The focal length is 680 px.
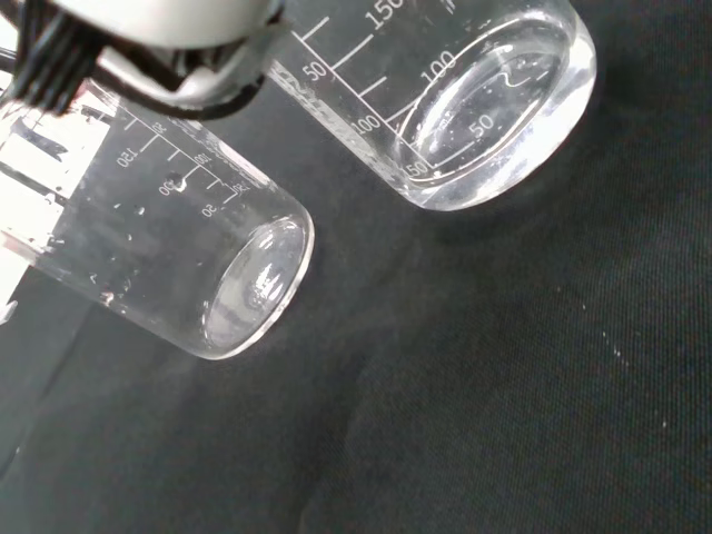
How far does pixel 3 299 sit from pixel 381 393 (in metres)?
0.475

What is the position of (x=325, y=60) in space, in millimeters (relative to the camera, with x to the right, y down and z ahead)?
(-7, -43, 141)

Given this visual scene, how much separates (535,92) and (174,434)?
0.148 m

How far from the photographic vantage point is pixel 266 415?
7.21 inches

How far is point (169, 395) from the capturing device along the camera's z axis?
23.2 cm

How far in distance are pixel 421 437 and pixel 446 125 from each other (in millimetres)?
67

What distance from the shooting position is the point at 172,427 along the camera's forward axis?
218 millimetres

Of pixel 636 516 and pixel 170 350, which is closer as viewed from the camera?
pixel 636 516

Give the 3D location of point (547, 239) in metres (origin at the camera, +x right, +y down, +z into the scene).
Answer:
(0.040, -0.006, 0.144)

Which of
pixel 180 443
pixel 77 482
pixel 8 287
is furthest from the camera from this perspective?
pixel 8 287

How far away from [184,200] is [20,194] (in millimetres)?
41

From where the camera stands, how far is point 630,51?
159 millimetres

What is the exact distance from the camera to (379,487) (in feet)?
0.455

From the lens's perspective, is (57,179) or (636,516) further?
(57,179)

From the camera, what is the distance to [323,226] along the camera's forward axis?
22.2 cm

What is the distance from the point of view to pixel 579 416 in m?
0.115

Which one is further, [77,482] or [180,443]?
[77,482]

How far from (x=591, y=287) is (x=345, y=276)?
0.081 m

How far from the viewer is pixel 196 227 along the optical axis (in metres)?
0.199

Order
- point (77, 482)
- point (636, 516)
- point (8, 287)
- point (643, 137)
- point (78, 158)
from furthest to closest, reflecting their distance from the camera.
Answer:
point (8, 287), point (77, 482), point (78, 158), point (643, 137), point (636, 516)

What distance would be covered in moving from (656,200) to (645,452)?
0.050 m

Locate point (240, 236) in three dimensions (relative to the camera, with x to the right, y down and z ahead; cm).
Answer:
(-3.6, -1.0, 20.4)

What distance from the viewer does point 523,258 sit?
0.479 feet
